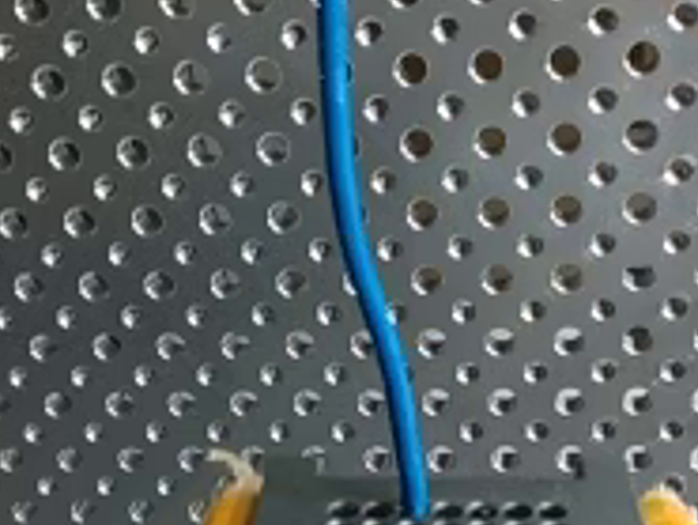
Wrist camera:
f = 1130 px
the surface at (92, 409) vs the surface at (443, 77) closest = The surface at (443, 77).
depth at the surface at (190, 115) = 31.1 cm.
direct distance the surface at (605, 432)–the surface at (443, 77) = 11.3 cm.
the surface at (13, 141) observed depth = 32.4 cm.
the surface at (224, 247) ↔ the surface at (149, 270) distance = 2.4 cm.
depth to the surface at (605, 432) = 32.5 cm.
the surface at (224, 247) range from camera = 32.4 cm.
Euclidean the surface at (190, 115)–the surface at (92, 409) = 10.1 cm.
